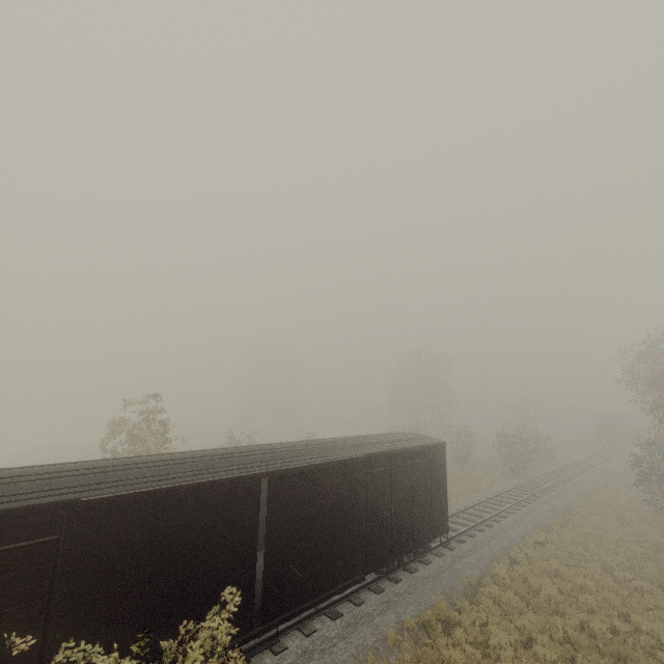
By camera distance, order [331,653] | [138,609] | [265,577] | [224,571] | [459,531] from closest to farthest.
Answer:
[138,609] < [224,571] < [265,577] < [331,653] < [459,531]

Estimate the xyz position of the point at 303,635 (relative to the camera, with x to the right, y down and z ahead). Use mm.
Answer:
(-806, 8576, 9383)

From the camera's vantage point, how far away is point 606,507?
22.4m

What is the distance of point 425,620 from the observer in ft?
33.9

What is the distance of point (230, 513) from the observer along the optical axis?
25.3 ft

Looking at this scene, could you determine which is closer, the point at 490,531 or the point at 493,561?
the point at 493,561

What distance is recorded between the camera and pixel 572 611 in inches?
438

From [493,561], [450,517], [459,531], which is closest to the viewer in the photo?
[493,561]

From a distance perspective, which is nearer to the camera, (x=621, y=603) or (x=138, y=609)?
(x=138, y=609)

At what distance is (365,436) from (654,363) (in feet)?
71.7

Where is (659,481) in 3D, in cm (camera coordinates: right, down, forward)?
(2069, 948, 2098)

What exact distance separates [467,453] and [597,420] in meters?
27.6

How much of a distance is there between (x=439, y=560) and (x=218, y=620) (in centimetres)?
1235

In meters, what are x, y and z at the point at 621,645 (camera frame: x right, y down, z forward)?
(8.41, 9.10, 9.62)

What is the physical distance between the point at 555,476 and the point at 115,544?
34.6 metres

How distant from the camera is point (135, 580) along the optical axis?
633 cm

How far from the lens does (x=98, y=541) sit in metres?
6.02

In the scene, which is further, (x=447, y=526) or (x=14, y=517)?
(x=447, y=526)

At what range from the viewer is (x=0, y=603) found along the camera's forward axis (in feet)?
16.8

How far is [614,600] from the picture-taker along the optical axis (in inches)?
469

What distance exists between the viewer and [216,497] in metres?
7.53

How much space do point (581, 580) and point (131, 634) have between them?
15.4m
